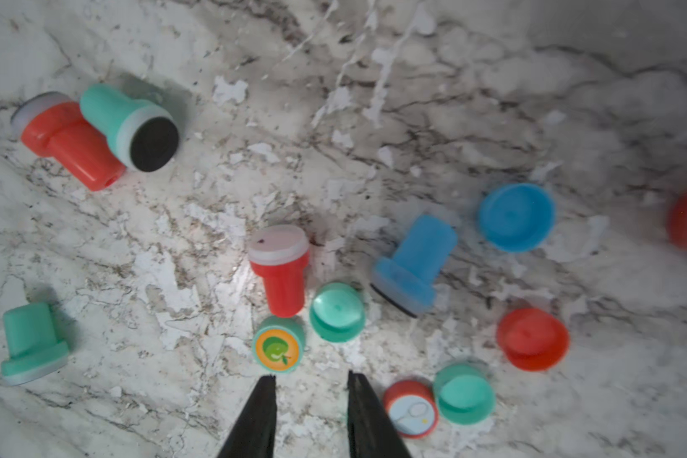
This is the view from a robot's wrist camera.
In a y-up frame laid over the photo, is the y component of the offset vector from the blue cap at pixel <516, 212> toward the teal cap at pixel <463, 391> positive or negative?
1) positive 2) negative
2
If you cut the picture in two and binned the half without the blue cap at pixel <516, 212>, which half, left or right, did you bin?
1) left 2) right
1
